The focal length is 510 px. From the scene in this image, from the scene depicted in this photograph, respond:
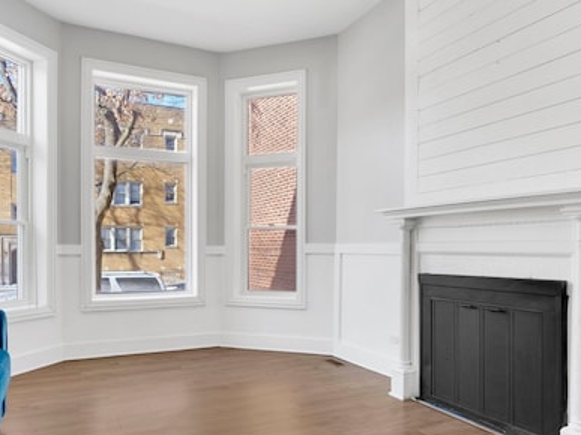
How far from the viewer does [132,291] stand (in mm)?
4605

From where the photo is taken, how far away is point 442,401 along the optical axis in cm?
295

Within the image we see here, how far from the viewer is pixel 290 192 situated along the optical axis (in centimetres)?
473

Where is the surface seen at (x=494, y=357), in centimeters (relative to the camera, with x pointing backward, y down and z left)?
(-262, 74, -107)

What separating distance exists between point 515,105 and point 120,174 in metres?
3.31

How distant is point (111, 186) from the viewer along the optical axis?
4562 mm

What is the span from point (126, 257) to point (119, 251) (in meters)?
0.08

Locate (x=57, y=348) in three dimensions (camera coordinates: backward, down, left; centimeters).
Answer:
(-412, 109, 192)

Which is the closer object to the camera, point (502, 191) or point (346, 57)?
point (502, 191)

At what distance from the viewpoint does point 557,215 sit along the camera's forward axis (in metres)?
2.35

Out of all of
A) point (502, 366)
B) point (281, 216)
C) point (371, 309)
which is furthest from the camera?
point (281, 216)

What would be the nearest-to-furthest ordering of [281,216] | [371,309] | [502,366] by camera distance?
1. [502,366]
2. [371,309]
3. [281,216]

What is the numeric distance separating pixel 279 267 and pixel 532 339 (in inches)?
104

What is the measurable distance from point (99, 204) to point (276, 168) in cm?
163

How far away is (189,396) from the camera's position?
124 inches

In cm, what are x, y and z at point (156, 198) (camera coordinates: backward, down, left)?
(-472, -17, 124)

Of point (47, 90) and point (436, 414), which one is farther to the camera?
point (47, 90)

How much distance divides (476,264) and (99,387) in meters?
2.54

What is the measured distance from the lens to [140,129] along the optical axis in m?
4.72

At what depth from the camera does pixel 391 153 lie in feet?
12.4

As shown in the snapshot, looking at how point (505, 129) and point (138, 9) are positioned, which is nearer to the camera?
point (505, 129)

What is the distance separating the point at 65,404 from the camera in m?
3.00

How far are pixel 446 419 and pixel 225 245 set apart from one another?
2661 mm
